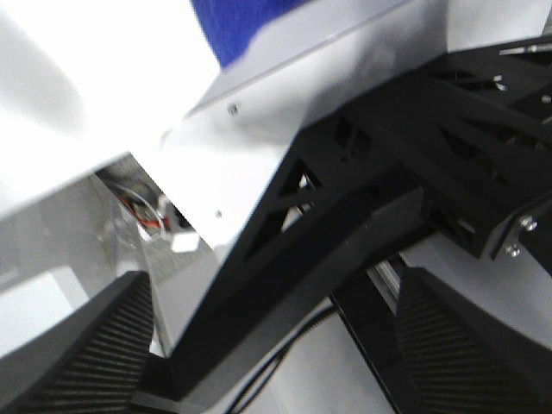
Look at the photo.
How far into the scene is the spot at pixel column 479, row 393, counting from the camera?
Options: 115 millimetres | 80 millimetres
80 millimetres
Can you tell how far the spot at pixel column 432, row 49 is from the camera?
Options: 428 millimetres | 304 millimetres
428 millimetres
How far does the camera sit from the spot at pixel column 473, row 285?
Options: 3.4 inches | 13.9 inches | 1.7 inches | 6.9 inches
13.9 inches
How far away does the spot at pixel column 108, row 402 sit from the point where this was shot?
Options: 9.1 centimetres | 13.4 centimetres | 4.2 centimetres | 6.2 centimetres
9.1 centimetres
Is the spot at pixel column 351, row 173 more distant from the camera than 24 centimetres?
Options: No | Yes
Yes
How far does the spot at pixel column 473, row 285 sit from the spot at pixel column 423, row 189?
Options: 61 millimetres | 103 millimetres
103 millimetres
